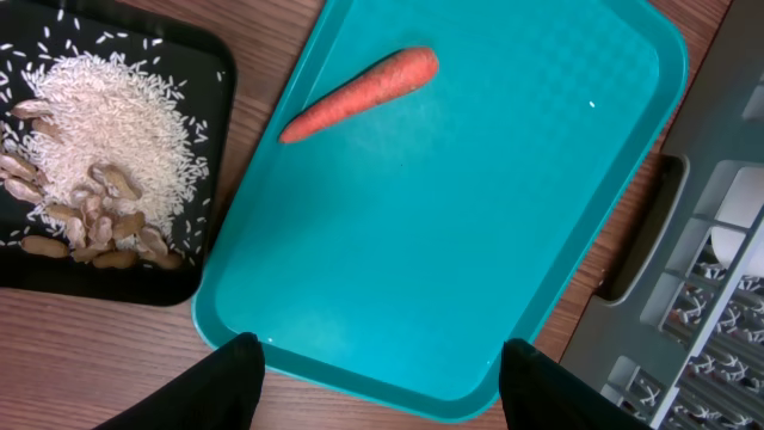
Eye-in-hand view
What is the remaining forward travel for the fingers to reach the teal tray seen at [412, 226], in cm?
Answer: 23
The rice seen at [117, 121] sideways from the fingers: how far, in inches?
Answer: left by 7
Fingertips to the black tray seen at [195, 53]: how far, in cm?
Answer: 26
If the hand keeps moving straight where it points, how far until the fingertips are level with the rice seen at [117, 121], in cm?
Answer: 19
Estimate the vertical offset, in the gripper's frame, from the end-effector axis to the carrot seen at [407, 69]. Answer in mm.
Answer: up by 44
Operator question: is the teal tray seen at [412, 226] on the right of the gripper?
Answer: yes
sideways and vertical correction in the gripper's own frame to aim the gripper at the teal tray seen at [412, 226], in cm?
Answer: right by 3 and down by 8
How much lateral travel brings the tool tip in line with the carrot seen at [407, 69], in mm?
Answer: right by 18
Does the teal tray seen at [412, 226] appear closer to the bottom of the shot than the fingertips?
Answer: no
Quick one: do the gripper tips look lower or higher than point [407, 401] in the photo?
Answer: higher
